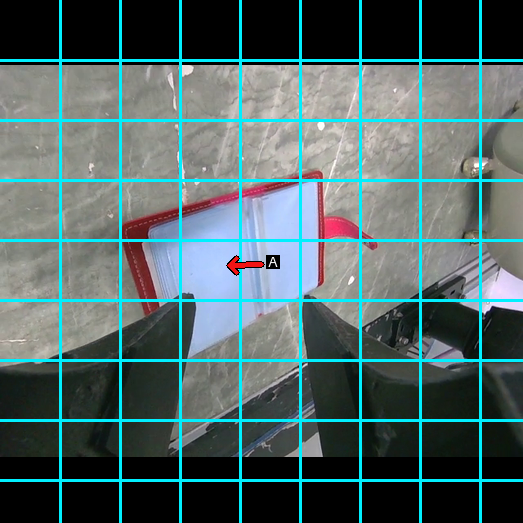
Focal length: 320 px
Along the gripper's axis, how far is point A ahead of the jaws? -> about 0.056 m
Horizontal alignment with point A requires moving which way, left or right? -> left
